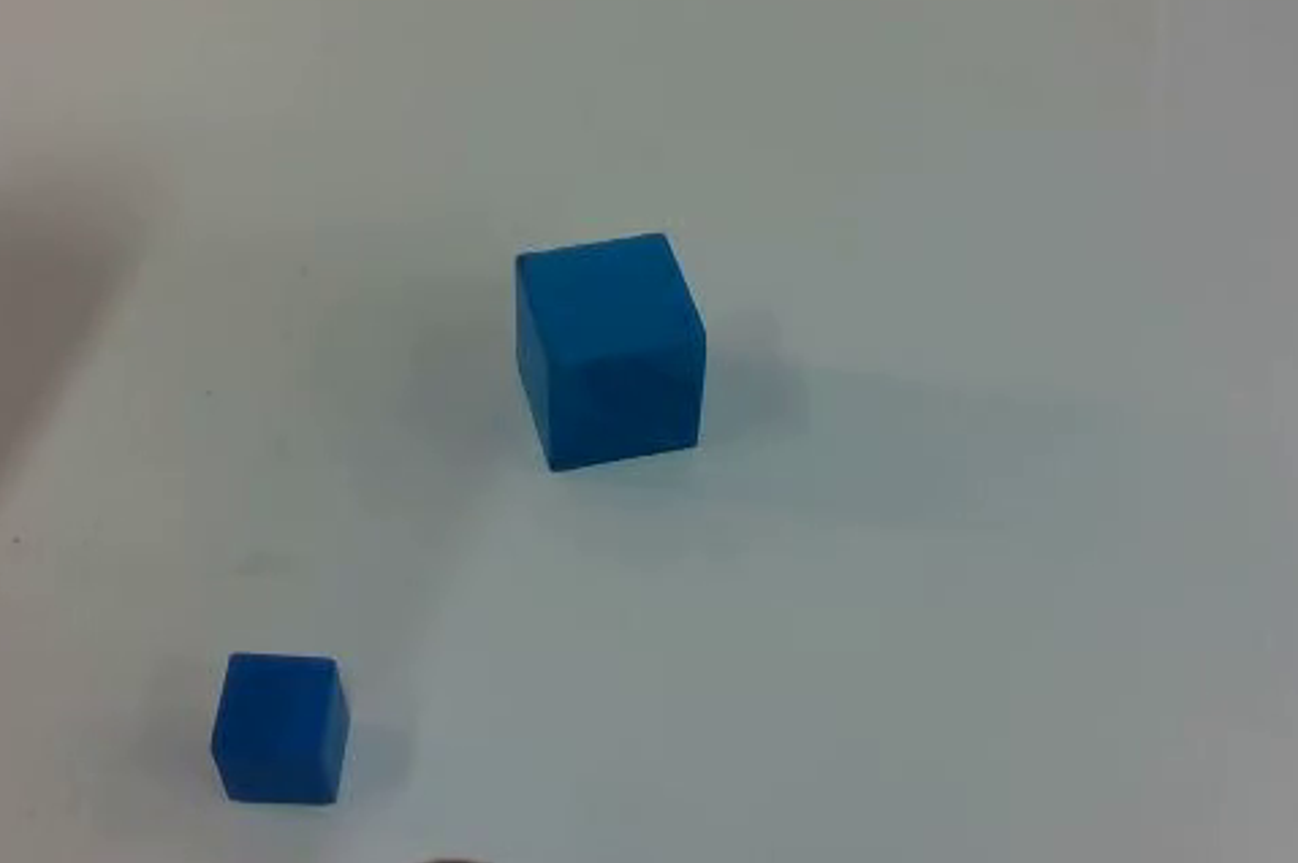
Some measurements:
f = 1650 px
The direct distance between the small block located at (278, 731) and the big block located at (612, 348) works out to 15.0 cm.
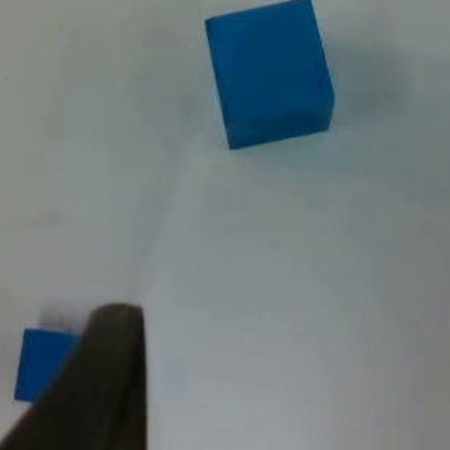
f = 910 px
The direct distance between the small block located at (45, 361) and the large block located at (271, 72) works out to 15.8 cm.
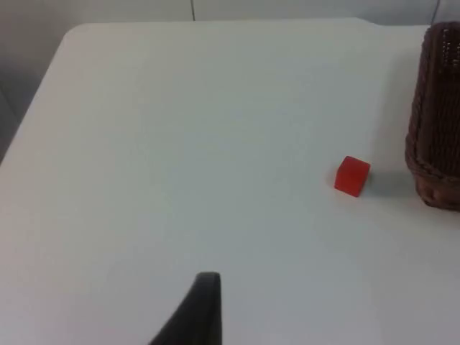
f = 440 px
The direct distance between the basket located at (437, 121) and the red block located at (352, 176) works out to 16.5 cm.
